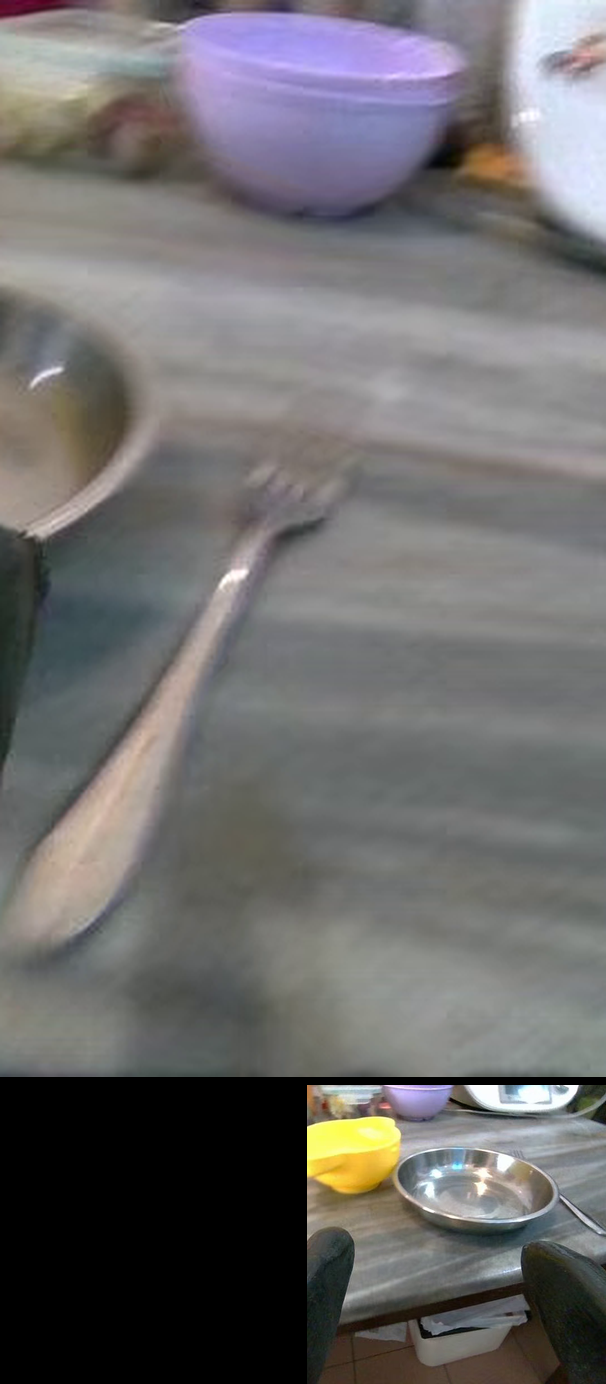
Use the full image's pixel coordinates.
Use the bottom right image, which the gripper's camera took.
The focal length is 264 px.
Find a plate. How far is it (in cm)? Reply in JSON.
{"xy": [475, 1190], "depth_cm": 30.1}
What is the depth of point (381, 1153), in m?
0.252
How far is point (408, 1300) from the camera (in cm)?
19.0
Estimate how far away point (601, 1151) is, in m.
0.437
